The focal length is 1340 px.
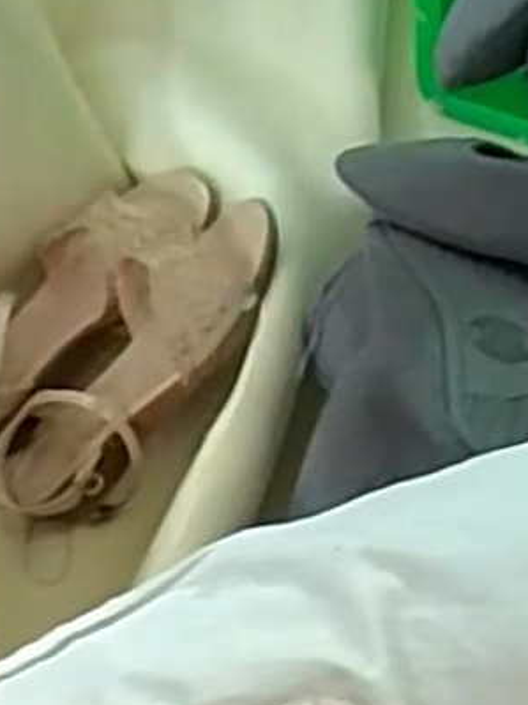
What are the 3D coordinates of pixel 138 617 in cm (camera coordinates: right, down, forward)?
(-3.7, 7.9, 39.7)

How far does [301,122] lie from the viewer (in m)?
1.080

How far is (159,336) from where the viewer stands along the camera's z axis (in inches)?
33.19

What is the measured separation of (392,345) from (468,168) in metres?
0.124

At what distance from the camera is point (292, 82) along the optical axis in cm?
109.0

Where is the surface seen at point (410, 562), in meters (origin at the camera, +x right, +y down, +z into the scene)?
(0.041, 0.059, 0.370)

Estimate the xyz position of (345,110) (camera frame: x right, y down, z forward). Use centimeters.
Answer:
(6.6, -19.4, 108.3)

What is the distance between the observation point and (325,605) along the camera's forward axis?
1.213ft

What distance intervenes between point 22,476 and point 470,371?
14.04 inches

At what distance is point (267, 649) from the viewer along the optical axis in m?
0.362

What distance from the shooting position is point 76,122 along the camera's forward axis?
35.05 inches

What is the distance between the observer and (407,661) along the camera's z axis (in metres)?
0.356

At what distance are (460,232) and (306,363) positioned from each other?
150mm

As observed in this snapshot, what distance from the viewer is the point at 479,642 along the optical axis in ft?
1.169

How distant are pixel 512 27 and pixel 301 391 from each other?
25.3cm

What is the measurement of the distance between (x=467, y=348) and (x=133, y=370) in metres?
0.272

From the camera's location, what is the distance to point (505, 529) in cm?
37.7
